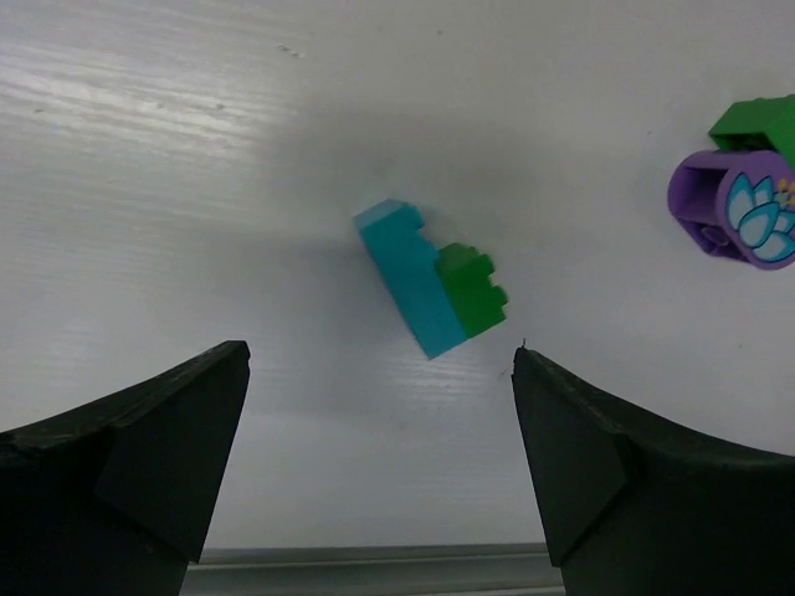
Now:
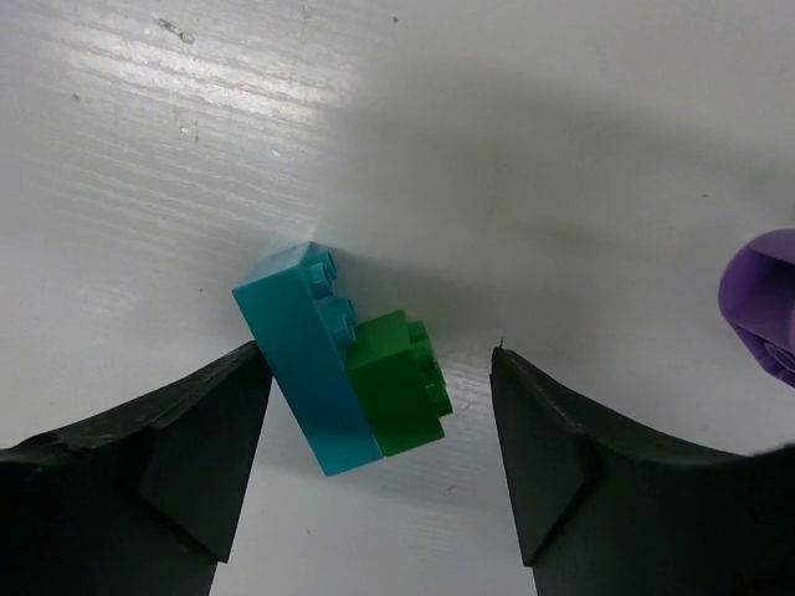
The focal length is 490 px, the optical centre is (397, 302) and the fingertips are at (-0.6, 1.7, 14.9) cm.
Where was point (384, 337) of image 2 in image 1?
[456, 256]
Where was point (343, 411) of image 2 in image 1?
[439, 308]
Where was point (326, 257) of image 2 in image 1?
[412, 204]
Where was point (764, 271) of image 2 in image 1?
[696, 178]
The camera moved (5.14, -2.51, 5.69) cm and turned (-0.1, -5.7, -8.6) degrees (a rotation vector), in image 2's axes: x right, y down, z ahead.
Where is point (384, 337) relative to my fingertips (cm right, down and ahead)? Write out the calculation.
Match in image 1: (456, 256)
Lens distortion: small
With the camera's turn undone = (456, 256) rotated by (0.1, 5.7, 8.6) degrees = (513, 268)
Disparity in x = 513 − 384 = 129 px
Pixels from centre = 513 − 397 = 116 px
Depth = (focal length × move right − pixels from centre × move ahead) ÷ disparity = (490 × 5.14 − 116 × 5.69) ÷ 129 = (2518.6 − 660.04) ÷ 129 = 1858.56 ÷ 129 = 14.4 cm
Right of the camera = (x − centre x) × depth ÷ focal length = (384 − 397) × 14.4 ÷ 490 = -0.4 cm
Down from the camera = (y − centre y) × depth ÷ focal length = (337 − 302) × 14.4 ÷ 490 = 1.0 cm
Offset = (right, down, depth) − fingertips = (-0.4, 1.0, 14.4) − (-0.6, 1.7, 14.9) = (0.2, -0.7, -0.5) cm
Between the fingers? yes
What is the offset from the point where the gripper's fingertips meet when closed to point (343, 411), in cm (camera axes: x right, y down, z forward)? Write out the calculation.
Match in image 1: (439, 308)
Lens distortion: small
With the camera's turn undone = (439, 308) rotated by (0.1, 5.7, 8.6) degrees = (487, 317)
Disparity in x = 487 − 343 = 144 px
Pixels from centre = 487 − 397 = 90 px
Depth = (focal length × move right − pixels from centre × move ahead) ÷ disparity = (490 × 5.14 − 90 × 5.69) ÷ 144 = (2518.6 − 512.1) ÷ 144 = 2006.5 ÷ 144 = 13.9 cm
Right of the camera = (x − centre x) × depth ÷ focal length = (343 − 397) × 13.9 ÷ 490 = -1.5 cm
Down from the camera = (y − centre y) × depth ÷ focal length = (411 − 302) × 13.9 ÷ 490 = 3.1 cm
Offset = (right, down, depth) − fingertips = (-1.5, 3.1, 13.9) − (-0.6, 1.7, 14.9) = (-0.9, 1.4, -1.0) cm
Between the fingers? yes
